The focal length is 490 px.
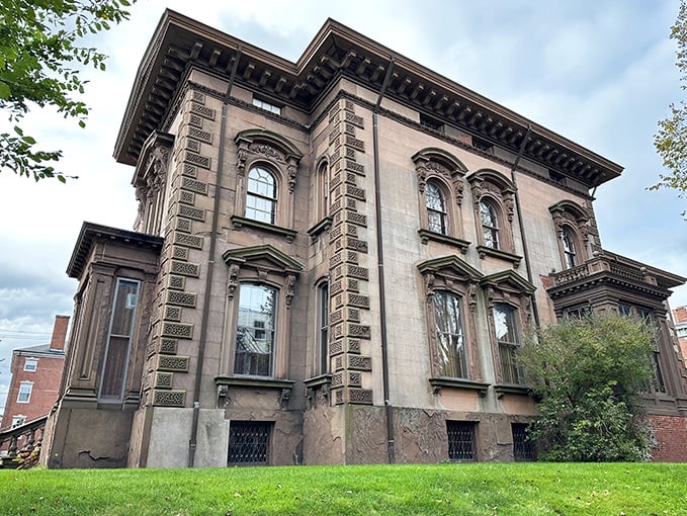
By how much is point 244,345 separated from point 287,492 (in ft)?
23.4

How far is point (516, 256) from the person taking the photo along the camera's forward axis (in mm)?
18462

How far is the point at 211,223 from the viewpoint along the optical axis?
573 inches

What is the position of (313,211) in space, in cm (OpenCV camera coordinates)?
(-102, -154, 1655)

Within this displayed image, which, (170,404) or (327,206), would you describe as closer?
(170,404)

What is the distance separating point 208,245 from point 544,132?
15.1 metres

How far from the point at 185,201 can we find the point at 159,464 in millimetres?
7008

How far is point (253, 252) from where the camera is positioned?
14.5 metres

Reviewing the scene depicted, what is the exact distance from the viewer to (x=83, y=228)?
14328mm

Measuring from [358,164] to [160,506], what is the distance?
11.4 m

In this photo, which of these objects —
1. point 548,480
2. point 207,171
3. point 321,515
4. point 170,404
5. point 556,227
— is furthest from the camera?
point 556,227

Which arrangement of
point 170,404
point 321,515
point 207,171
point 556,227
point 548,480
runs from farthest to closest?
point 556,227 → point 207,171 → point 170,404 → point 548,480 → point 321,515

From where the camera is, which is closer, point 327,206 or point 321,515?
point 321,515

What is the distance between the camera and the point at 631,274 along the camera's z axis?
18255mm

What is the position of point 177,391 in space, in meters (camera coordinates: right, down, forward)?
(-4.16, 3.33, 12.39)

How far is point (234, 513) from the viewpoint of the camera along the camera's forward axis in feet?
20.6

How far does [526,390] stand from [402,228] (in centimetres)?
658

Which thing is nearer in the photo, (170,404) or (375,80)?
(170,404)

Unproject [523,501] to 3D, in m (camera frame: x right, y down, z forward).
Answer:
(2.96, 4.00, 8.11)

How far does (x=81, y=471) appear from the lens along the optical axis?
31.0 feet

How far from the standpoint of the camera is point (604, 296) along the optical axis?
1710cm

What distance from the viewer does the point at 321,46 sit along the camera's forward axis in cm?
1598

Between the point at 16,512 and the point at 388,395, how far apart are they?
881cm
